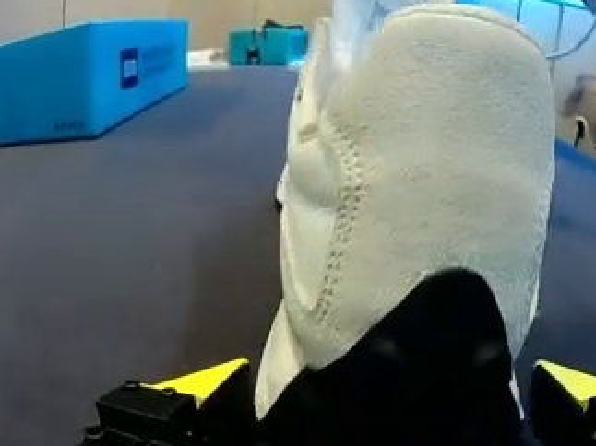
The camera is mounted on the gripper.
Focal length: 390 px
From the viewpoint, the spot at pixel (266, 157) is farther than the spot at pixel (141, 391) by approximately 28.1 centimeters.
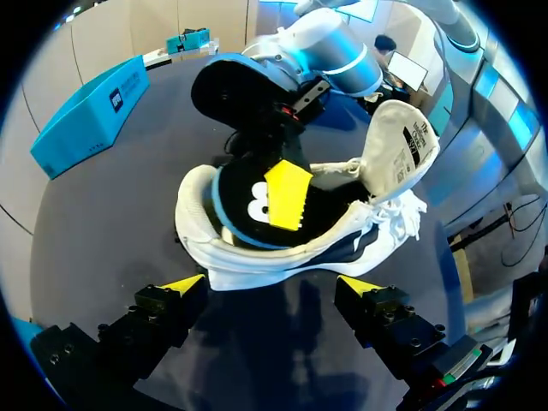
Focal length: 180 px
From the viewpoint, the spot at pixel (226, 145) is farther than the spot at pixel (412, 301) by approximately 9.8 centimeters.
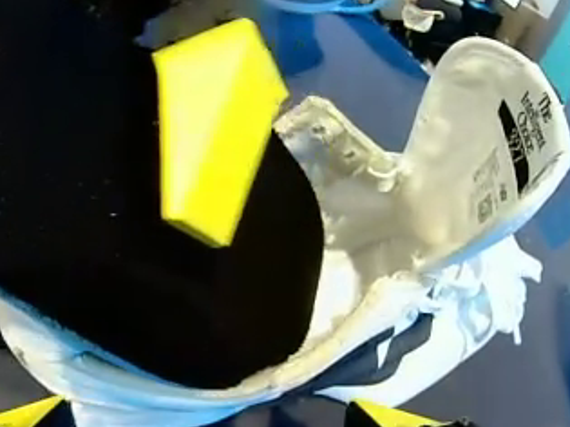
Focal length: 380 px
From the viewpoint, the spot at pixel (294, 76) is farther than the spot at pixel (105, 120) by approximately 29.9 centimeters.
